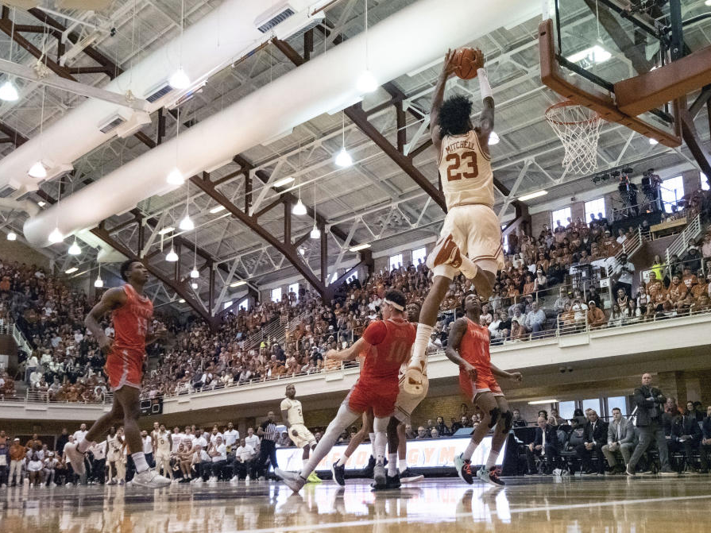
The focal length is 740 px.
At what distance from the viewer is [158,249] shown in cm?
3112

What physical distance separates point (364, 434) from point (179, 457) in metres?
13.2

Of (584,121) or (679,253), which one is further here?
(679,253)

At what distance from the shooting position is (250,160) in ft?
85.1

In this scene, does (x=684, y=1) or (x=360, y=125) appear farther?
(x=360, y=125)

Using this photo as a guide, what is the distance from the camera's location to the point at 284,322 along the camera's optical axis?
2982 centimetres

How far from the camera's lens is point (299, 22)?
45.3 feet

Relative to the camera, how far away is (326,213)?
1129 inches

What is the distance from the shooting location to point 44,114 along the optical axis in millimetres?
25006

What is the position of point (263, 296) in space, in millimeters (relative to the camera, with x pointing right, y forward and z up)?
(-4374, 35029, -1433)

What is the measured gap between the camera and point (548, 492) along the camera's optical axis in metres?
5.74

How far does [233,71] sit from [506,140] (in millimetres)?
8477

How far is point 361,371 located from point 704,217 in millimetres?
15705

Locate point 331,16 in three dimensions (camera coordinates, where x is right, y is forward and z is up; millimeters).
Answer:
(-626, 19395, 6581)

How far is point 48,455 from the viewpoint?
2391 centimetres

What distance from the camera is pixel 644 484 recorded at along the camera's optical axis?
7060 millimetres

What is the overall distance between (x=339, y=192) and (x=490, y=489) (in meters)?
21.0

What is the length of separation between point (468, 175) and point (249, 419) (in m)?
24.7

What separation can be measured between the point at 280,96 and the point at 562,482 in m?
11.4

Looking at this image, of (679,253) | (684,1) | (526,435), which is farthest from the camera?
(679,253)

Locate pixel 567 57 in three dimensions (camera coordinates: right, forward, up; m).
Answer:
(2.29, 7.93, 2.25)

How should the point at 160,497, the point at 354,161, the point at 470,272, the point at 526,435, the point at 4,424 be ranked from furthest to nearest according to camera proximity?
1. the point at 4,424
2. the point at 354,161
3. the point at 526,435
4. the point at 160,497
5. the point at 470,272

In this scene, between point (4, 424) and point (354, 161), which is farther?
point (4, 424)
